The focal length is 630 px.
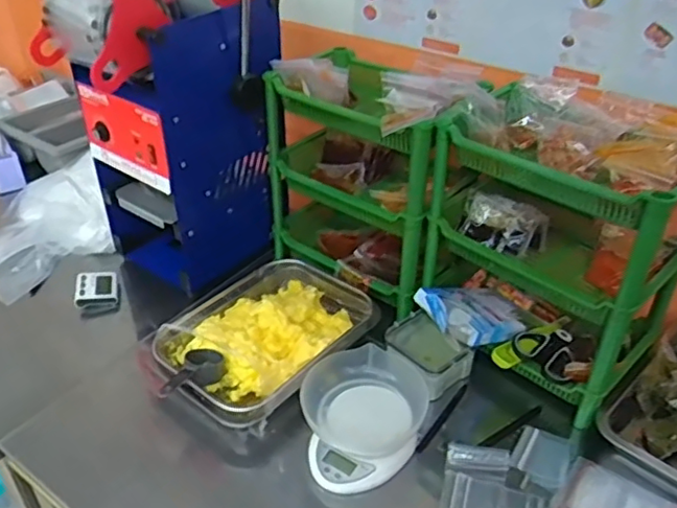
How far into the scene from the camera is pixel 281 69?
92.4 cm

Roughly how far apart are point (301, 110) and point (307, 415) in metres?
0.455

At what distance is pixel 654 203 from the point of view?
0.636m

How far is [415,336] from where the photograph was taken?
0.928 m

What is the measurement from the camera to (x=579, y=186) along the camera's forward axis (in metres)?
0.684

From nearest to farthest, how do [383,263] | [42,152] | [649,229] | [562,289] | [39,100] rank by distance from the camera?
[649,229] < [562,289] < [383,263] < [42,152] < [39,100]

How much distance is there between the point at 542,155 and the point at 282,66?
39.2 cm

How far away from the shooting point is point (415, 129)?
2.630 feet

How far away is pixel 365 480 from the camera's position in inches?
29.41

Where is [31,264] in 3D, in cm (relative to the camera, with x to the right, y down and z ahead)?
(-53.8, 1.9, 109.2)

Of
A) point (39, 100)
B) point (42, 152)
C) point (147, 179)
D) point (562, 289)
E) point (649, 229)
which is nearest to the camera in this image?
point (649, 229)

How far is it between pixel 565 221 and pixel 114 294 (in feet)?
2.323

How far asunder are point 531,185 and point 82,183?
2.696ft

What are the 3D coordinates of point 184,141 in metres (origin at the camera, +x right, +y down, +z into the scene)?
(-0.222, -0.162, 0.900)

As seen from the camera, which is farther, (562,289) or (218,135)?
(218,135)

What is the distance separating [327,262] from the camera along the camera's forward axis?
1.026 m

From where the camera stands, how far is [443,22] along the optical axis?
98.3 centimetres

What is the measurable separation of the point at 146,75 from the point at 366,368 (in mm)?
499

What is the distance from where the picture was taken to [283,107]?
96.3 centimetres

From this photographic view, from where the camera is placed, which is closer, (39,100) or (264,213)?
(264,213)

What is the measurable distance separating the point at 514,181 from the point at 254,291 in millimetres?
465

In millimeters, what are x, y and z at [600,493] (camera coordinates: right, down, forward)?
(306, 280, 737)

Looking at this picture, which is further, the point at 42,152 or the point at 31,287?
the point at 42,152
